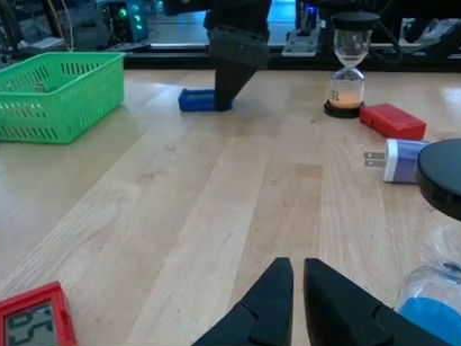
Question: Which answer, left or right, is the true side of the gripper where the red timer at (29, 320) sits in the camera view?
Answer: Left.

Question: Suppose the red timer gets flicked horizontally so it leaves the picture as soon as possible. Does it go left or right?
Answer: Left.

